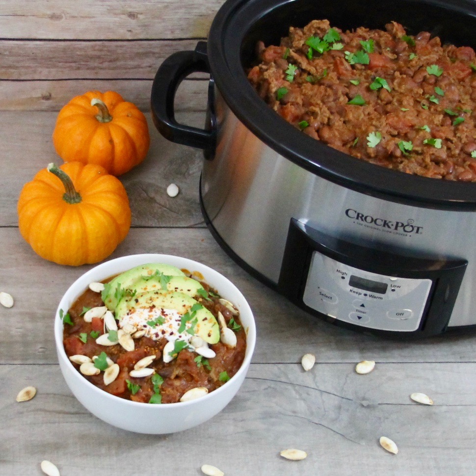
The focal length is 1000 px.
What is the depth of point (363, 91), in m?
0.803
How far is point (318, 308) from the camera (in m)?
0.788
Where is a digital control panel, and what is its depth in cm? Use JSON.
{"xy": [364, 296], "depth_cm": 75.5}
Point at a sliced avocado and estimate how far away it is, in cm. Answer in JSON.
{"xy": [177, 304], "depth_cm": 73.4}
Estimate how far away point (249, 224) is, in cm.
80.1
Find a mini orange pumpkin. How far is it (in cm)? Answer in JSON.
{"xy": [74, 213], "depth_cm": 83.0}
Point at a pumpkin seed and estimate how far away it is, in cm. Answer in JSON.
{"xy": [293, 454], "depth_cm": 73.8}
